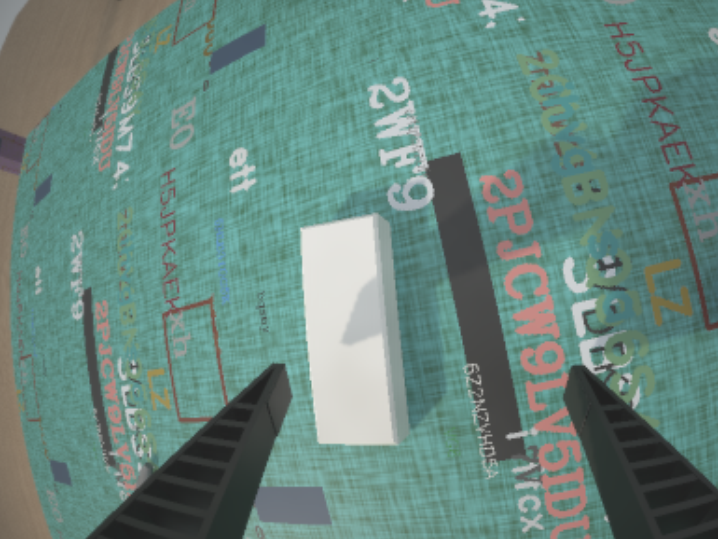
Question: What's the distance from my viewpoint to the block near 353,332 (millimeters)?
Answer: Roughly 135 mm from the viewpoint.

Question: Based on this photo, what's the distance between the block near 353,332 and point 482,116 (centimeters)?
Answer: Straight line: 9.6 cm.

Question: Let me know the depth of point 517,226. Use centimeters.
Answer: It's 13.5 cm away.

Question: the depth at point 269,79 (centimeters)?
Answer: It's about 18.9 cm away.

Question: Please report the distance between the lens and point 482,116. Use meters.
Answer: Around 0.145 m.

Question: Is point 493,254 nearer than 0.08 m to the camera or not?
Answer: No.

